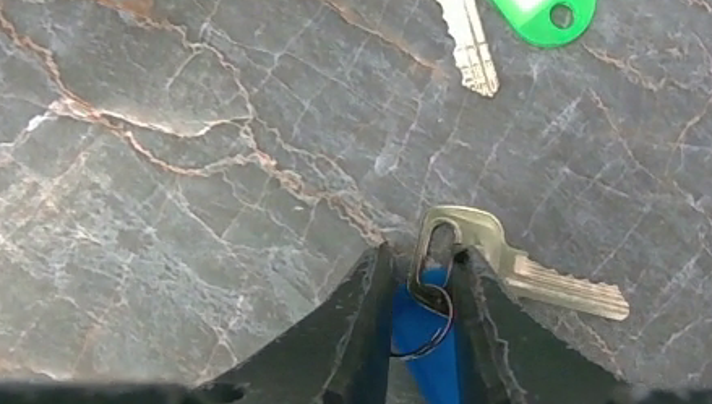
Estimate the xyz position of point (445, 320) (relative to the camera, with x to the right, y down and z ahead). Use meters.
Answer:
(0.020, 0.026, 0.154)

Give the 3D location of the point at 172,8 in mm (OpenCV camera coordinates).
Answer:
(-39, -42, 156)

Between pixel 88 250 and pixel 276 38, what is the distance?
60mm

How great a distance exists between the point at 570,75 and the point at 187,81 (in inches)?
3.42

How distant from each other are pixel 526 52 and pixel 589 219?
0.042 metres

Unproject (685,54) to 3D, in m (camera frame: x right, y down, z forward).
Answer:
(0.080, -0.036, 0.163)

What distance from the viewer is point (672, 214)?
6.35 inches

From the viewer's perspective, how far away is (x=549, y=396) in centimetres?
7.2

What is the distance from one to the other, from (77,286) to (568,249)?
0.353ft

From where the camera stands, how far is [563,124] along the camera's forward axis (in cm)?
16.0

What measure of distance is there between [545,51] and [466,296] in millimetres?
74

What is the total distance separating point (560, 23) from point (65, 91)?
111 mm

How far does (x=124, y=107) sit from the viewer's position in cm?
15.5

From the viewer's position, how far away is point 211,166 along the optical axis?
0.509 feet

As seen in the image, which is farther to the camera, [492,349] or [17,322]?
[17,322]

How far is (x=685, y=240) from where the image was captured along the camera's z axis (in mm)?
161

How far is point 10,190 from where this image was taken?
0.501ft

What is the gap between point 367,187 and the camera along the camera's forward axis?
6.18 inches

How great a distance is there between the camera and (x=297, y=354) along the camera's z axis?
3.54 inches

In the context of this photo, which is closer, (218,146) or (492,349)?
(492,349)
